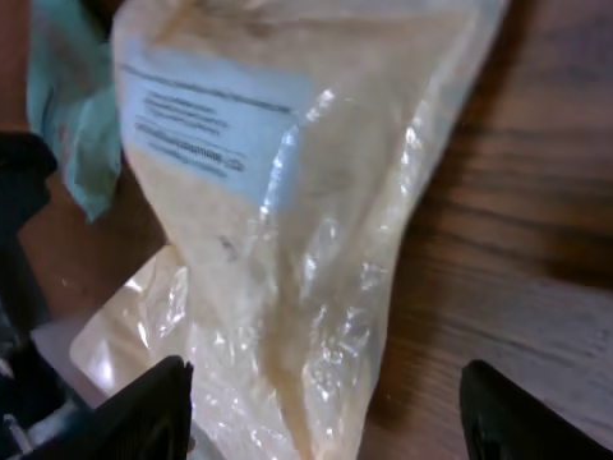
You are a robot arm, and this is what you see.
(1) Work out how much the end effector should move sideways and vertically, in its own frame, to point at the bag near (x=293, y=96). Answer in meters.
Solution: 0.010 m to the left; 0.059 m up.
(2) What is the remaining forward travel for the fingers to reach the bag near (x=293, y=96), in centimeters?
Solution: 3.1 cm.
